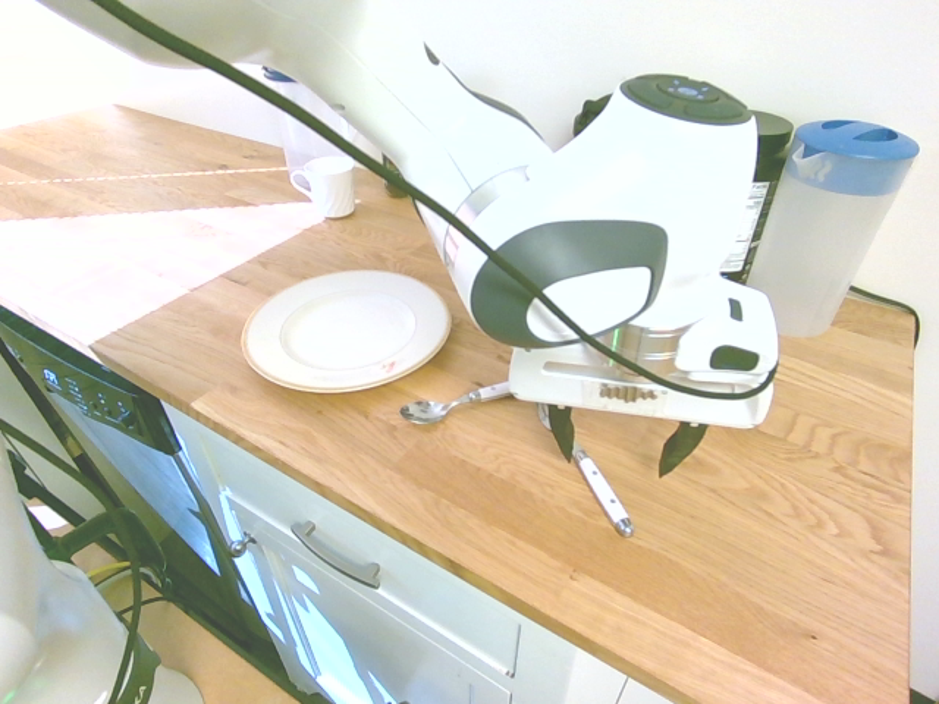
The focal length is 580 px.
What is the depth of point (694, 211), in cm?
29.9
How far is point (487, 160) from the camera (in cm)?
32.3
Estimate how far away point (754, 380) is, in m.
0.393
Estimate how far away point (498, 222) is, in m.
0.290
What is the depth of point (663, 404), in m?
0.443
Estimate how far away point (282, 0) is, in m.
0.193
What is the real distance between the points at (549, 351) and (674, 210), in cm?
16.0
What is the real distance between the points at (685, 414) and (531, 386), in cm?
12.0
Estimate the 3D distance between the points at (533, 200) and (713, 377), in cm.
19.9
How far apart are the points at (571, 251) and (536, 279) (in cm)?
2.1
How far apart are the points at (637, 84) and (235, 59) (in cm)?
19.1
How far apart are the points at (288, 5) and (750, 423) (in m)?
0.400
